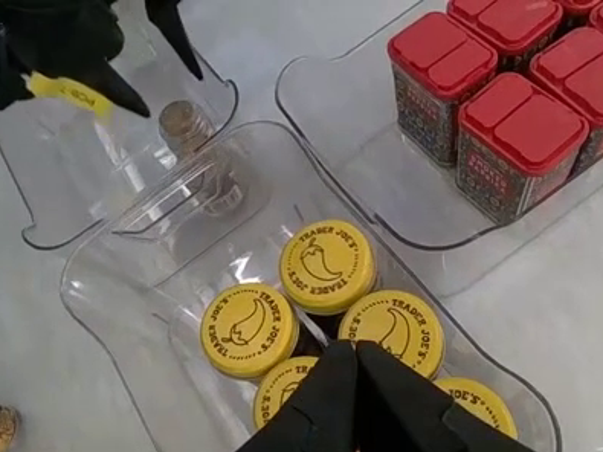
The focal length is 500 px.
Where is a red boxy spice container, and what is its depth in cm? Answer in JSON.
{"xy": [585, 69], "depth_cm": 29.0}
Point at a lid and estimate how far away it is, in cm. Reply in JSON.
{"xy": [327, 267], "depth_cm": 25.6}
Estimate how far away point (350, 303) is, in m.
0.25
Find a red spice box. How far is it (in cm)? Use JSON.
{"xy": [524, 132], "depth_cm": 28.5}
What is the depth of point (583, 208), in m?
0.35
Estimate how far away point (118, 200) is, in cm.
45.2
